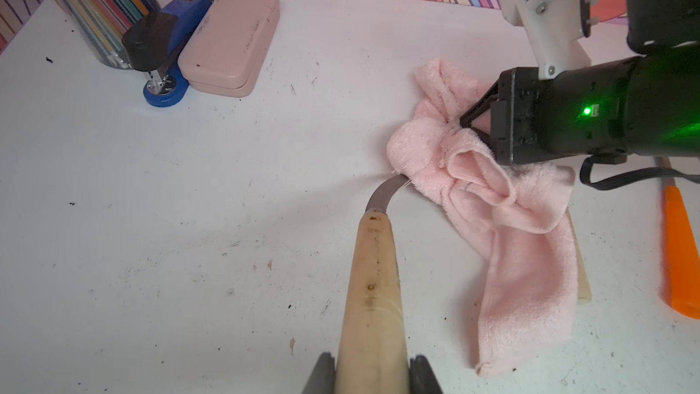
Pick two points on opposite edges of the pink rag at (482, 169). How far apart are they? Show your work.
Physical span ≈ 29.0 cm
Edge pixels: (437, 59), (555, 344)
Span in the image = √((555 - 437)² + (344 - 59)²) = 308 px
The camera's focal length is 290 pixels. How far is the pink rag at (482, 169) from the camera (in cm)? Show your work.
Distance = focal length · physical span / span in the image = 290 · 29.0 / 308 = 27.3 cm
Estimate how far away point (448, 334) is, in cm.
24.0
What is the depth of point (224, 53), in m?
0.311
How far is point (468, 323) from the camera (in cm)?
24.6
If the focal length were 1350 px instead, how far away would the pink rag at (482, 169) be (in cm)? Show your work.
Distance = focal length · physical span / span in the image = 1350 · 29.0 / 308 = 127.1 cm
